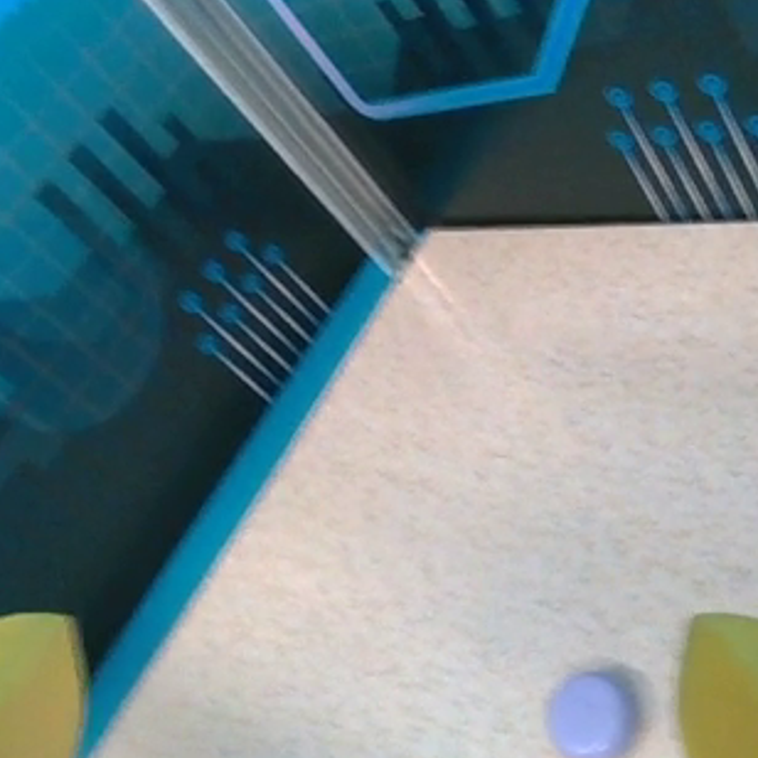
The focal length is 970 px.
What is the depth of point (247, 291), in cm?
92.2
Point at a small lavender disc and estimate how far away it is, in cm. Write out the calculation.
Pixel: (594, 712)
Edges: (547, 716), (643, 716)
Size in the image = 643 - 547 = 96 px
True size ≈ 5.1 cm
Distance from the camera = focal length × true size / size in the image = 970 × 5.1 / 96 = 51.5 cm
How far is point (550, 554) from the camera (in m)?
0.62
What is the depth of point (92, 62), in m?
0.81
